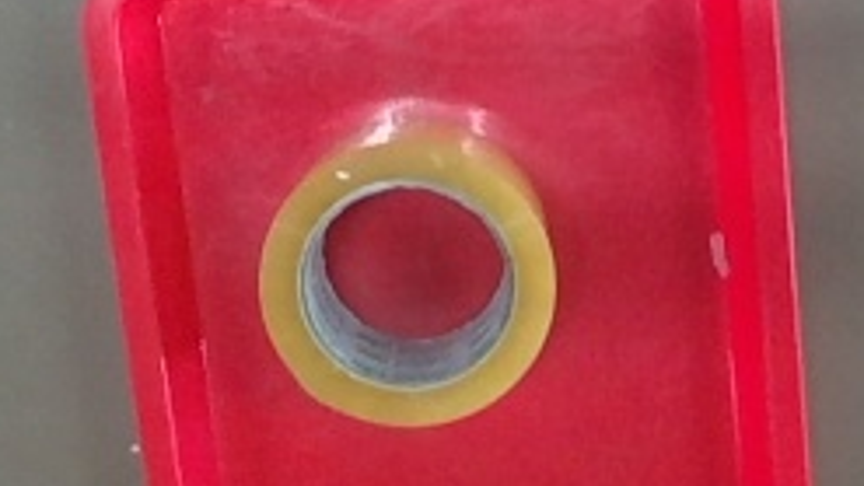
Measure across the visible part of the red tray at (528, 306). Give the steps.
Actual size ~ 26.5 cm
Edges: (132, 346), (793, 280)
Size in pixels = sqrt((793 - 132)**2 + (346 - 280)**2) = 664 px
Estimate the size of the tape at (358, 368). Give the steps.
Actual size ~ 11.4 cm
Edges: (267, 328), (549, 234)
Size in pixels = sqrt((549 - 267)**2 + (328 - 234)**2) = 297 px
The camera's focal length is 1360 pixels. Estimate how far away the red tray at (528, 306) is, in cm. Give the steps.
Distance from the camera = focal length * actual size / size in pixels = 1360 * 26.5 / 664 = 54.3 cm
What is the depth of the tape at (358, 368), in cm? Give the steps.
Distance from the camera = focal length * actual size / size in pixels = 1360 * 11.4 / 297 = 52.2 cm
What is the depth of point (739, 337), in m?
0.560
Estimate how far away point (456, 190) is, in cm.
51.1
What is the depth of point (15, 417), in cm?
57.4
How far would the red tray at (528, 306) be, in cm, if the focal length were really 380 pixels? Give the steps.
Distance from the camera = focal length * actual size / size in pixels = 380 * 26.5 / 664 = 15.2 cm
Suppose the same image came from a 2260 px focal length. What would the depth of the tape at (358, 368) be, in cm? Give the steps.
Distance from the camera = focal length * actual size / size in pixels = 2260 * 11.4 / 297 = 86.7 cm
